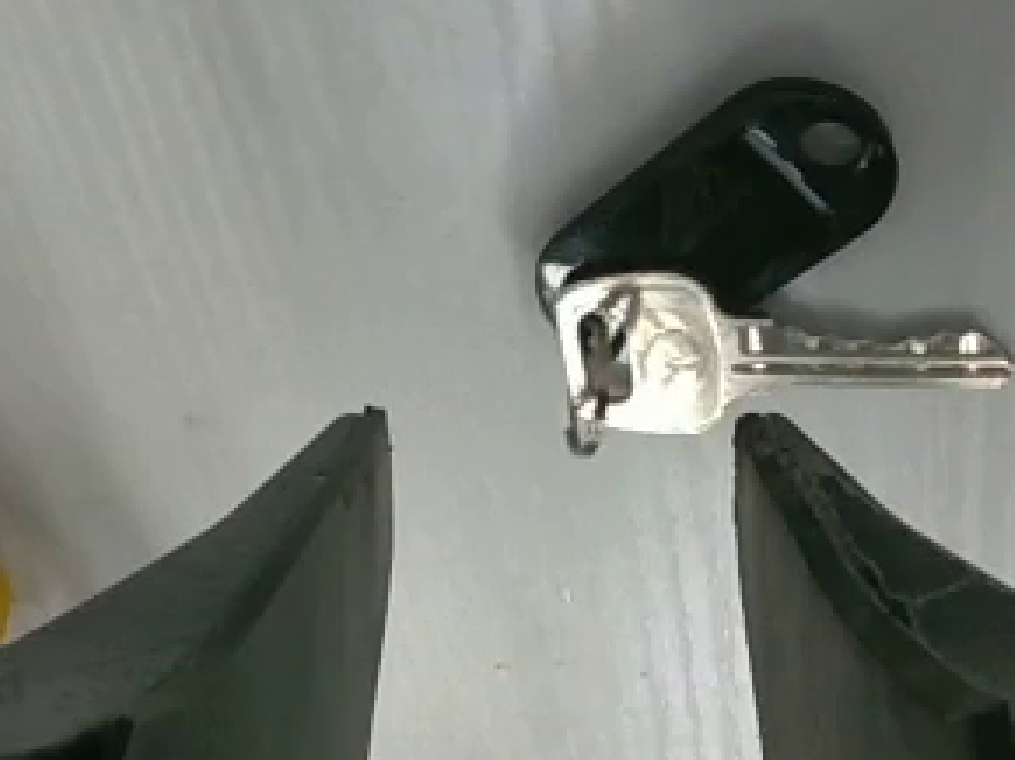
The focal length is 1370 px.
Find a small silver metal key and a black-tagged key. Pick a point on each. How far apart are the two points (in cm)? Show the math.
Small silver metal key: pixel (663, 365), depth ≈ 16.9 cm
Black-tagged key: pixel (778, 176), depth ≈ 15.1 cm
Difference across the image ≈ 2.5 cm
Depth difference = 16.9 − 15.1 = 1.8 cm
Distance = √(difference across the image² + depth difference²) = √(2.5² + 1.8²) = 3.1 cm
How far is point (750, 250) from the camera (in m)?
0.16
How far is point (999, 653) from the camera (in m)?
0.08
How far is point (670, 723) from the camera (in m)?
0.20
